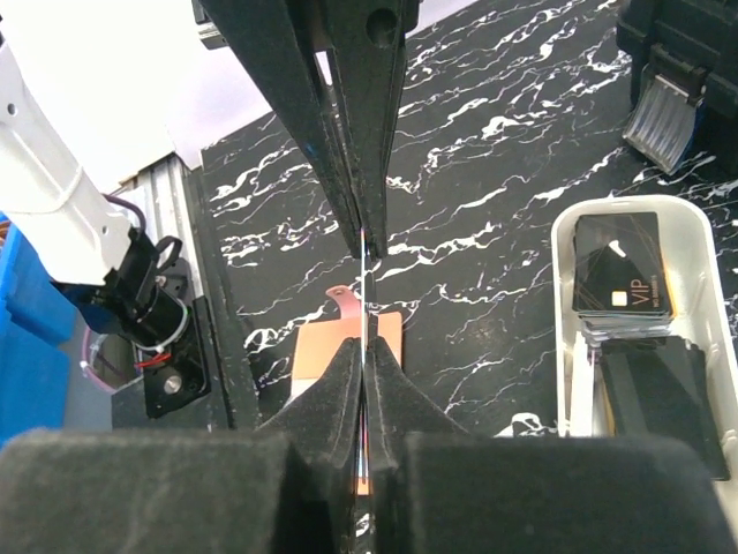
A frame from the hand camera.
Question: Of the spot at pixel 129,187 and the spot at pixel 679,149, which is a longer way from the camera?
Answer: spot at pixel 129,187

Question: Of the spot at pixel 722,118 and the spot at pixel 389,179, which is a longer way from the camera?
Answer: spot at pixel 389,179

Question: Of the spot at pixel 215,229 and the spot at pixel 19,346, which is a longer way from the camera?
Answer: spot at pixel 215,229

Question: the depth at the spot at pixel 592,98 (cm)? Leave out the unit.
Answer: 55.1

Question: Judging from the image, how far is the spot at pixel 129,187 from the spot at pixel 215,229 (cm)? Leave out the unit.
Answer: 21.9

